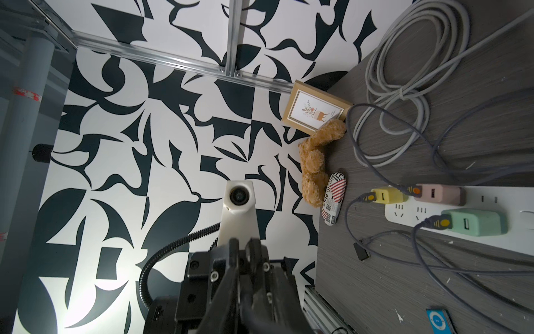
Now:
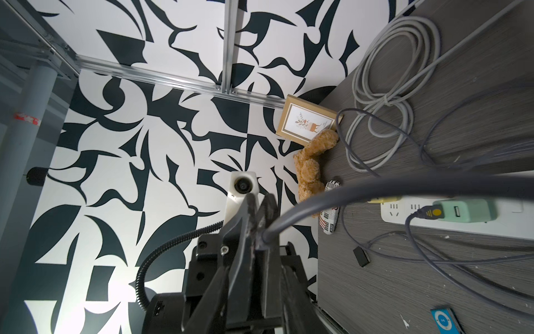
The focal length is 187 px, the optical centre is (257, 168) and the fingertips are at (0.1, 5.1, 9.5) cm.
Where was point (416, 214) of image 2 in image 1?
[423, 224]
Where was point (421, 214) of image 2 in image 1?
[428, 224]
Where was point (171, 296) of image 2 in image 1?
[170, 300]
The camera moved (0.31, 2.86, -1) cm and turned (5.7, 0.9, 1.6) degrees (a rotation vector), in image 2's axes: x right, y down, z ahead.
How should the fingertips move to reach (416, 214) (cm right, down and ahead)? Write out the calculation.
Match in image 1: (423, 224)
Lens distortion: small
Without the rotation = (423, 224) rotated by (-5.7, -0.9, -1.6) degrees = (425, 239)
Shift in y = 239 - 214 = 25 px
Pixels from centre = 239 - 168 = 71 px
Depth = (focal length * move down - pixels from centre * move ahead) / shift = (187 * 2.86 - 71 * (-1)) / 25 = (534.82 - (-71)) / 25 = 605.82 / 25 = 24.2 cm
Right of the camera ≈ 20.7 cm
Down from the camera ≈ 5.6 cm
From the fingertips = (right, down, depth) - fingertips = (20.7, 5.6, 24.2) - (0.1, 5.1, 9.5) = (20.6, 0.5, 14.7) cm
Between the fingers? no
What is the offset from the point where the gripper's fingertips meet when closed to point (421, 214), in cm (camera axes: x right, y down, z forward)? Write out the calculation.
Match in image 1: (428, 224)
Lens distortion: small
Without the rotation = (428, 224) rotated by (-5.7, -0.9, -1.6) degrees = (430, 239)
Shift in y = 239 - 214 = 25 px
Pixels from centre = 239 - 168 = 71 px
Depth = (focal length * move down - pixels from centre * move ahead) / shift = (187 * 2.86 - 71 * (-1)) / 25 = (534.82 - (-71)) / 25 = 605.82 / 25 = 24.2 cm
Right of the camera ≈ 21.3 cm
Down from the camera ≈ 5.6 cm
From the fingertips = (right, down, depth) - fingertips = (21.3, 5.6, 24.2) - (0.1, 5.1, 9.5) = (21.2, 0.5, 14.7) cm
Between the fingers? no
